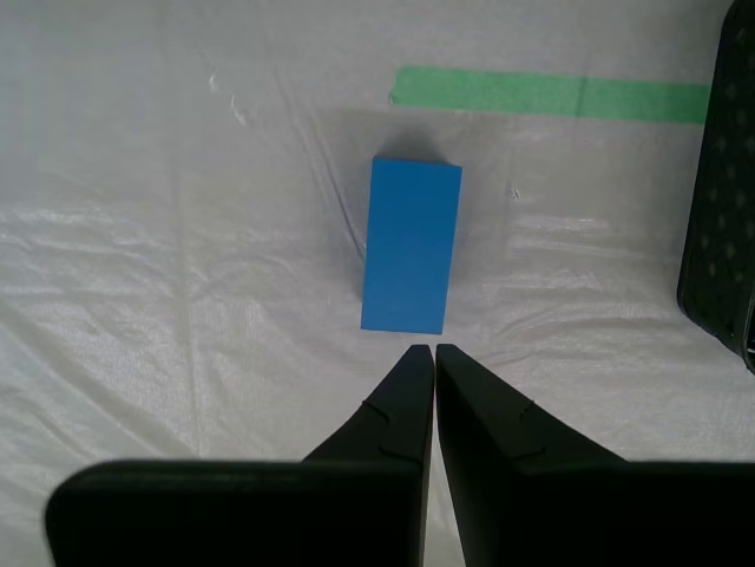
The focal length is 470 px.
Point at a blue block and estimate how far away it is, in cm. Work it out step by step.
Position in the image: (413, 194)
Edges: (402, 331), (417, 162)
Apparent size = √((417 − 402)² + (331 − 162)²) = 170 px
Actual size ≈ 7.9 cm
Depth = focal length × actual size ÷ apparent size = 470 × 7.9 ÷ 170 = 21.8 cm
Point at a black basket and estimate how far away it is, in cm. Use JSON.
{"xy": [716, 278], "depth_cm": 22.8}
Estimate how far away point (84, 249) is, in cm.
25.0
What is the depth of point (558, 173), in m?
0.243
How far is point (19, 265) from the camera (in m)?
0.252
